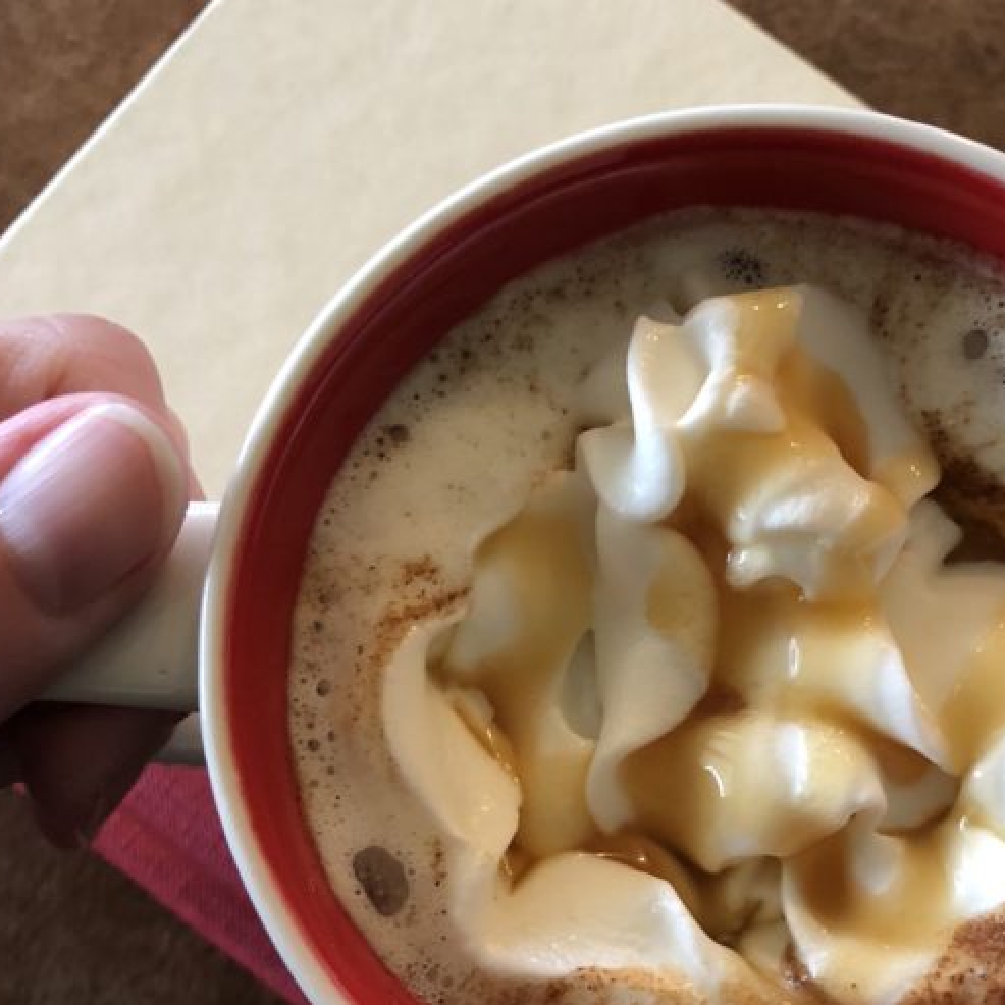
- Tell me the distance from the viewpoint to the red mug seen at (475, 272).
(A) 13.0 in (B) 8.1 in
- B
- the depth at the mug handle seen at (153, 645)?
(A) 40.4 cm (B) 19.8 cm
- B
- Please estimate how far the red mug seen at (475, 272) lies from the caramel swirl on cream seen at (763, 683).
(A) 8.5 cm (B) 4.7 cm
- B
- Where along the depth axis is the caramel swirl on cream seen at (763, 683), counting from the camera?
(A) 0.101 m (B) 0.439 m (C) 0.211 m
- C
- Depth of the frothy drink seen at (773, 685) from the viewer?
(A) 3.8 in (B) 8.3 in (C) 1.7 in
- B
